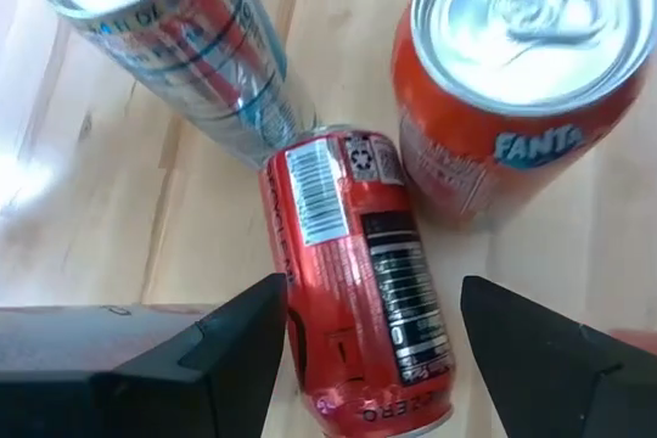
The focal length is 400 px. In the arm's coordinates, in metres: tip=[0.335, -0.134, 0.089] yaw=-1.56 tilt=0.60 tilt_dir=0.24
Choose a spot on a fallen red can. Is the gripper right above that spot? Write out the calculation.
Fallen red can: at (360, 274)
Where the gripper would land: (381, 296)
Offset right in the picture ~ -0.007 m
Offset up in the picture ~ 0.008 m
Picture right, in the arm's axes = (cos(yaw), sin(yaw)) = (cos(-1.56), sin(-1.56)) = (0.011, -1.000)
Picture up, in the arm's axes = (-sin(yaw), cos(yaw)) = (1.000, 0.011)
Move = offset right * picture right + offset up * picture up = -0.007 * (0.011, -1.000) + 0.008 * (1.000, 0.011) = (0.008, 0.007) m
New position = tip + move = (0.335, -0.134) + (0.008, 0.007) = (0.343, -0.127) m
Length of the move = sqrt(0.008**2 + 0.007**2) = 0.011 m
Lined up (within 0.02 m)? 0.011 < 0.02, so yes
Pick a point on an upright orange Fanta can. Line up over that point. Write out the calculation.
Upright orange Fanta can: at (518, 99)
Where the gripper would land: (381, 296)
Offset right in the picture ~ 0.034 m
Offset up in the picture ~ 0.041 m
Picture right, in the arm's axes = (cos(yaw), sin(yaw)) = (cos(-1.56), sin(-1.56)) = (0.011, -1.000)
Picture up, in the arm's axes = (-sin(yaw), cos(yaw)) = (1.000, 0.011)
Move = offset right * picture right + offset up * picture up = 0.034 * (0.011, -1.000) + 0.041 * (1.000, 0.011) = (0.041, -0.034) m
New position = tip + move = (0.335, -0.134) + (0.041, -0.034) = (0.376, -0.168) m
Length of the move = sqrt(0.041**2 + (-0.034)**2) = 0.053 m
Lined up to begin with (within 0.02 m)? 0.053 >= 0.02, so no
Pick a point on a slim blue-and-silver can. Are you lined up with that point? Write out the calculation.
Slim blue-and-silver can: at (184, 61)
Where the gripper would land: (381, 296)
Offset right in the picture ~ -0.055 m
Offset up in the picture ~ 0.069 m
Picture right, in the arm's axes = (cos(yaw), sin(yaw)) = (cos(-1.56), sin(-1.56)) = (0.011, -1.000)
Picture up, in the arm's axes = (-sin(yaw), cos(yaw)) = (1.000, 0.011)
Move = offset right * picture right + offset up * picture up = -0.055 * (0.011, -1.000) + 0.069 * (1.000, 0.011) = (0.068, 0.056) m
New position = tip + move = (0.335, -0.134) + (0.068, 0.056) = (0.403, -0.078) m
Length of the move = sqrt(0.068**2 + 0.056**2) = 0.088 m
Lined up (within 0.02 m)? 0.088 >= 0.02, so no
